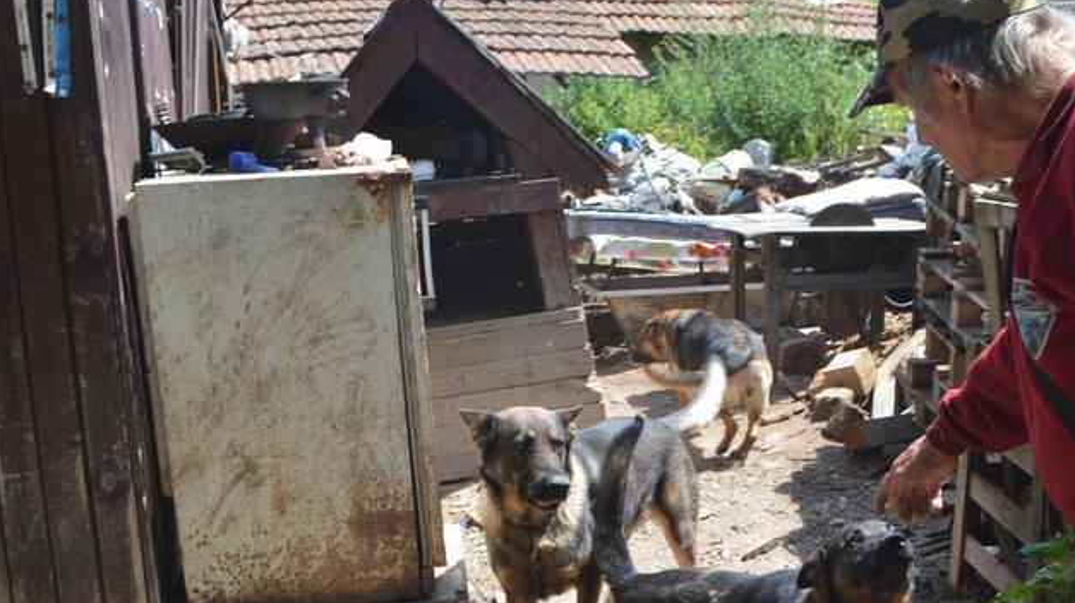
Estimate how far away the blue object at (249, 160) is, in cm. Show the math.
Opposite edges: (225, 169), (277, 169)
Real span ≈ 18.8 cm
Span in pixels = 277 - 225 = 52 px
Focal length ≈ 1170 px
Depth = focal length * real span / span in pixels = 1170 * 18.8 / 52 = 423.0 cm
